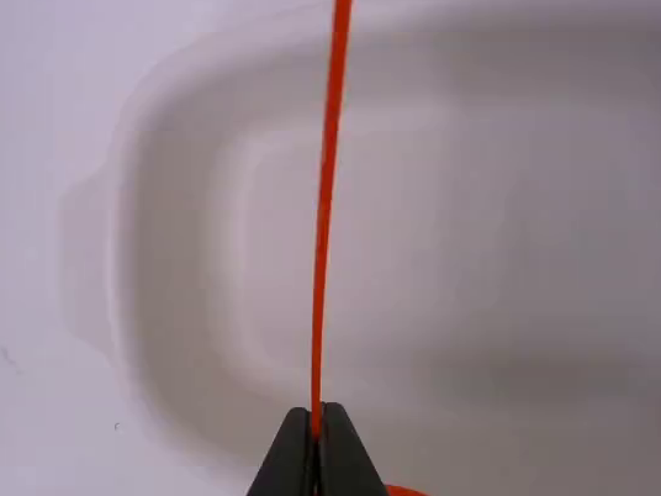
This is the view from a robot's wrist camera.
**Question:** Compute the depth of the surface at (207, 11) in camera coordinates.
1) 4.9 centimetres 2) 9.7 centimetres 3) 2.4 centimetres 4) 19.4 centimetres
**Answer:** 4) 19.4 centimetres

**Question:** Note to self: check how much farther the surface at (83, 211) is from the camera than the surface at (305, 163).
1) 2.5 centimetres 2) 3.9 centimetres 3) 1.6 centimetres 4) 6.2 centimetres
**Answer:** 2) 3.9 centimetres

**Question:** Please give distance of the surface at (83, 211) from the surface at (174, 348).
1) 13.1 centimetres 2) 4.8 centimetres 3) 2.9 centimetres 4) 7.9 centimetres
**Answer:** 4) 7.9 centimetres

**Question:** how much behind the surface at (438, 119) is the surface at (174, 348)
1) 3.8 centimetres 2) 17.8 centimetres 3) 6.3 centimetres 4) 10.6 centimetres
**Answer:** 1) 3.8 centimetres

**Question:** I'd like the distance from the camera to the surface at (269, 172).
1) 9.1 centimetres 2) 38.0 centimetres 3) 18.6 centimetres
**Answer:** 3) 18.6 centimetres

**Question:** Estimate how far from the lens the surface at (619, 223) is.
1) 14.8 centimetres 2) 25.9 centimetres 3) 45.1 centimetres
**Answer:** 1) 14.8 centimetres

